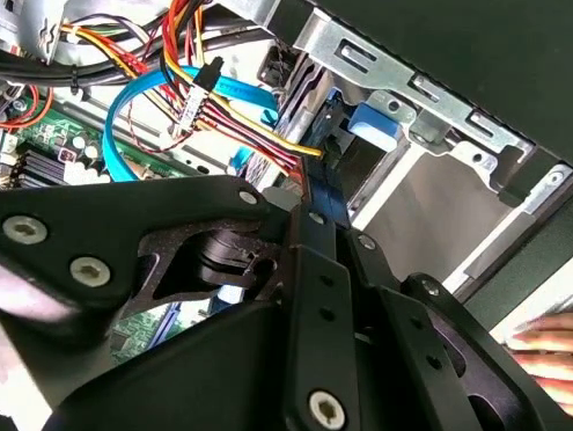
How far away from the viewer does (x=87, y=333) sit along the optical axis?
0.069m

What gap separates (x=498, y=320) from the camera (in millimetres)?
177

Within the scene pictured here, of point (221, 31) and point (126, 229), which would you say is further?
point (221, 31)

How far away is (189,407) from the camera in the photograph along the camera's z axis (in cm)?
6.4

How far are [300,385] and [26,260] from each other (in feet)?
0.144

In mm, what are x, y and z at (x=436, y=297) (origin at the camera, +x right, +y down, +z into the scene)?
(39, 21, 118)

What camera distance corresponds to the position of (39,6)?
227 mm

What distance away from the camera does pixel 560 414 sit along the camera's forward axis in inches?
3.63

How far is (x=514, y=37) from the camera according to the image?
124 mm

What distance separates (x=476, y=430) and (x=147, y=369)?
0.053 metres

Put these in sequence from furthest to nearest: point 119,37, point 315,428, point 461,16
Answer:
point 119,37
point 461,16
point 315,428

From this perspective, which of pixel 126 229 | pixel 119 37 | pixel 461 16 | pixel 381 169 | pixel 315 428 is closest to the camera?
pixel 315 428

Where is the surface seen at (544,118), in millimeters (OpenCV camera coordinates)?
(77, -29, 136)

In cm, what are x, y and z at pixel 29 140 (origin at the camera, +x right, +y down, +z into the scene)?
(-17.6, -5.1, 31.1)

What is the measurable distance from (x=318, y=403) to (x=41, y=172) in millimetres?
312

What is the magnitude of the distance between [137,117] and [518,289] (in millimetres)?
254

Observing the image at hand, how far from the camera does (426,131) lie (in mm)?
164

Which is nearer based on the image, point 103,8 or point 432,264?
point 432,264

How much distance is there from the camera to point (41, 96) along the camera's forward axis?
29.9 centimetres

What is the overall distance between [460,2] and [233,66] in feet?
0.638

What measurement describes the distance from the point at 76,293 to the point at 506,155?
141 millimetres

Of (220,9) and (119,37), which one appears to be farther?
(119,37)

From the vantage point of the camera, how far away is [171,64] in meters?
0.147
